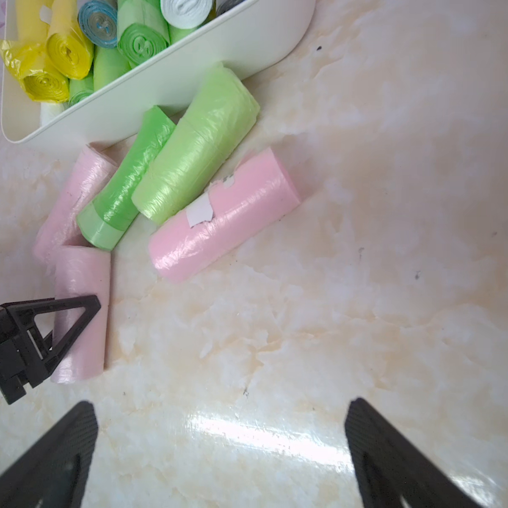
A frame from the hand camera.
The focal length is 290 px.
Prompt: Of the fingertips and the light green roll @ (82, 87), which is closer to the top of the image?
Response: The light green roll @ (82, 87) is nearer the top of the image than the fingertips.

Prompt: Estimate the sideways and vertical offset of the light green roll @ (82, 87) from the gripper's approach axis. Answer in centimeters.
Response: The gripper should go 15.7 centimeters left and 10.2 centimeters up.

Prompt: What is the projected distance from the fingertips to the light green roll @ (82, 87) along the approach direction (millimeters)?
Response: 312 millimeters along the approach axis.

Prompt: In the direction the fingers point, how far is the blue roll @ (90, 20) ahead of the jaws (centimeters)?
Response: About 28.3 centimeters.

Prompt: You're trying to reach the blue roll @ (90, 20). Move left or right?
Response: Left.

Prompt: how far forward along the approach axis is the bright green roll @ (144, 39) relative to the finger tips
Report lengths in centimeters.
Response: Close to 23.9 centimeters.

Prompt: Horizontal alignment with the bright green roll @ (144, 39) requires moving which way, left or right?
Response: Left, I think.

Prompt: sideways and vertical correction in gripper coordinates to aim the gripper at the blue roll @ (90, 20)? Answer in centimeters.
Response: To line the gripper up with the blue roll @ (90, 20) in its own frame, it should move 12.5 centimeters left and 15.6 centimeters up.

